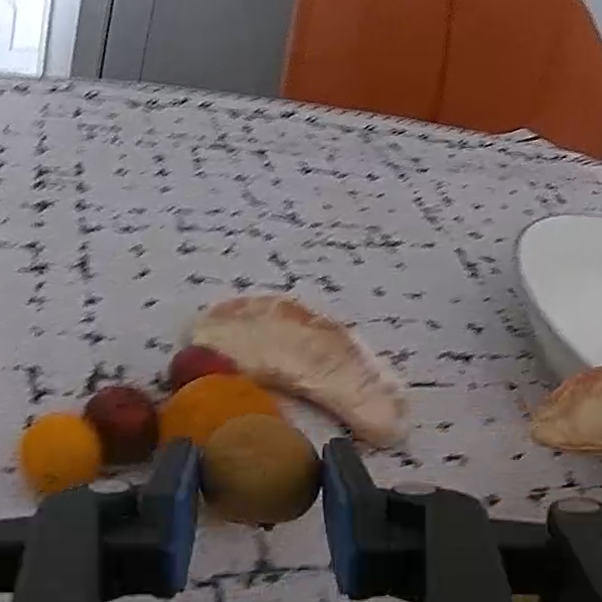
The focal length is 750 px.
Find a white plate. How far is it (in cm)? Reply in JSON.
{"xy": [595, 262], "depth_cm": 38.8}
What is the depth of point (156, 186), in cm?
38.5
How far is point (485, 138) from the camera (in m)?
0.588
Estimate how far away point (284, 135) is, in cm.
49.3
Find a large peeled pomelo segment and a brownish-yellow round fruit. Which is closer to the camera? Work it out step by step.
Large peeled pomelo segment: at (308, 357), depth ≈ 27.8 cm
Brownish-yellow round fruit: at (263, 468), depth ≈ 13.9 cm
Depths: 13.9 < 27.8
Closer: brownish-yellow round fruit
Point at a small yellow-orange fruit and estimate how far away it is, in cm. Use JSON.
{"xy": [61, 450], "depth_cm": 20.9}
